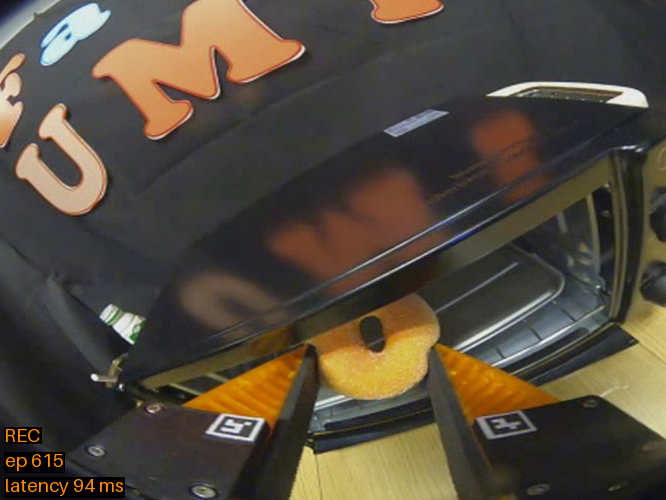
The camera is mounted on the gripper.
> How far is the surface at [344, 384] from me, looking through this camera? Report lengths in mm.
133 millimetres
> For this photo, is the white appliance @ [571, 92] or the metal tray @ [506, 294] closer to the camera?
the metal tray
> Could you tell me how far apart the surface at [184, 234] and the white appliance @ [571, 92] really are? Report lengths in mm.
855 millimetres
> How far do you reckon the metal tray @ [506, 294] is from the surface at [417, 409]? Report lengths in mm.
114 millimetres
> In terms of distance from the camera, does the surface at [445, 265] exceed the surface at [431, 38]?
no
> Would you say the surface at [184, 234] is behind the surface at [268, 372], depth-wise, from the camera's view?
yes
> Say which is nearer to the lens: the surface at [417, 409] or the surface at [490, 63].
the surface at [417, 409]
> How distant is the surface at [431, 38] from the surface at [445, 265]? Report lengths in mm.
710 millimetres
